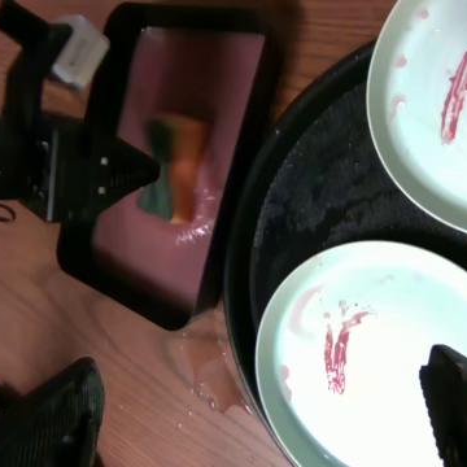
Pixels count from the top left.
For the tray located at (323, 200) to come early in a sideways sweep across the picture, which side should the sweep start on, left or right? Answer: right
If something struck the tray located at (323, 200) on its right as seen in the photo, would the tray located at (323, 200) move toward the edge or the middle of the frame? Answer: the middle
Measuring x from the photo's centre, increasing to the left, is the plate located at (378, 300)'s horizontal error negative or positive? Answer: negative
